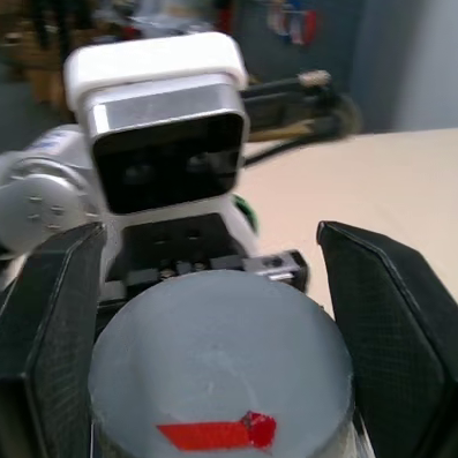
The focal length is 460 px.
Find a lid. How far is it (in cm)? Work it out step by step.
Position in the image: (223, 389)
Edge pixels: (89, 384), (352, 384)
Size in the image = 352 − 89 = 263 px
Physical size ≈ 4.5 cm
Depth = focal length × physical size ÷ size in the image = 460 × 4.5 ÷ 263 = 7.9 cm
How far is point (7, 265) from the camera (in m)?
0.282
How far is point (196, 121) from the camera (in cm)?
11.7
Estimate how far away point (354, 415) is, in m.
0.079
